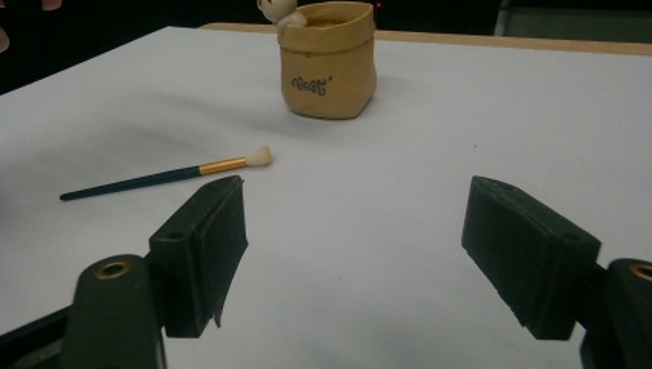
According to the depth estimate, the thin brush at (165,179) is 0.25 m from the camera.
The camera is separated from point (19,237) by 0.22 m.
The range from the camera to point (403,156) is 0.24 m.
